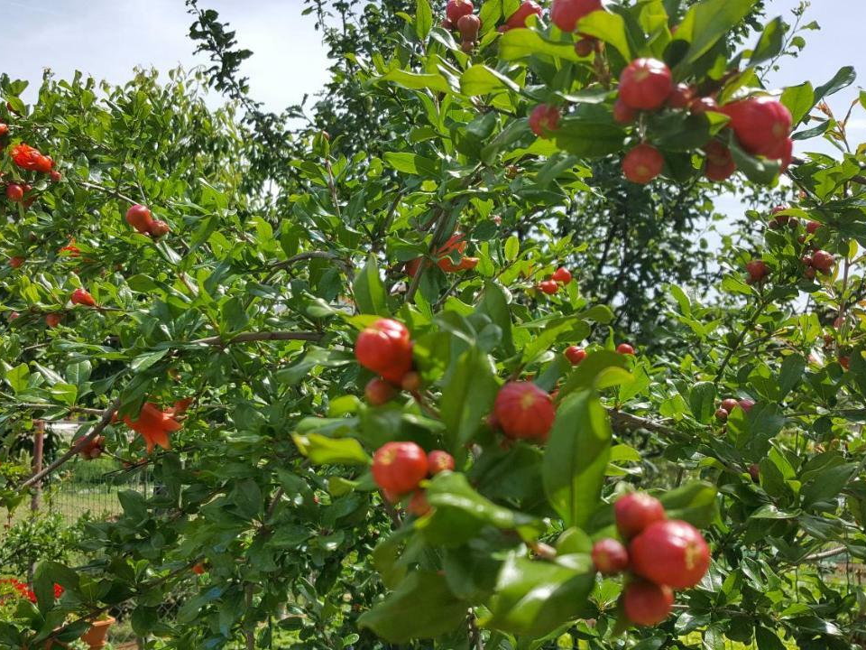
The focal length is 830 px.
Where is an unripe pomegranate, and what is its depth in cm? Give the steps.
Pixel: (671, 554)
Opposite edges: (631, 546), (711, 561)
Span in the image = sqrt((711 - 631)^2 + (561 - 546)^2) = 81 px
Real span ≈ 2.3 cm
Distance from the camera = focal length * real span / span in the image = 830 * 2.3 / 81 = 23.6 cm
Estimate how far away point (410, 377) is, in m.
0.311
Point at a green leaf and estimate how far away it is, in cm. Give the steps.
Pixel: (576, 457)
Opposite edges: (569, 525), (585, 390)
Span in the image = sqrt((585 - 569)^2 + (525 - 390)^2) = 136 px
Real span ≈ 4.3 cm
Distance from the camera = focal length * real span / span in the image = 830 * 4.3 / 136 = 26.2 cm
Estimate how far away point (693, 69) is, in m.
0.307
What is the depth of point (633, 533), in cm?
24.5
